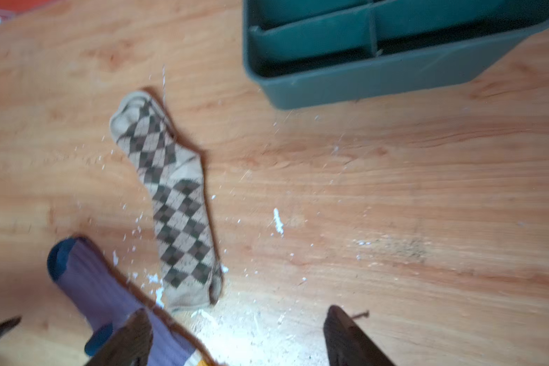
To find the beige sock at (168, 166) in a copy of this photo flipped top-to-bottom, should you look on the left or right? Left.
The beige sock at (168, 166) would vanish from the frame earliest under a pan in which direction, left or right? Right.
